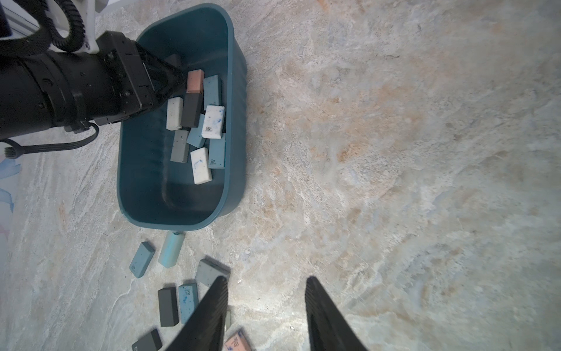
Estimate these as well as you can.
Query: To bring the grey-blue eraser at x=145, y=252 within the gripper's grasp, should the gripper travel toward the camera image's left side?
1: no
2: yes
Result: 2: yes
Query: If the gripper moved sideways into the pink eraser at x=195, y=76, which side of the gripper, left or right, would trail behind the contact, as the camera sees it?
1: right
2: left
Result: 1: right
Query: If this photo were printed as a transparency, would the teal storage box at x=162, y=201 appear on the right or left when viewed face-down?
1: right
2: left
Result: 1: right
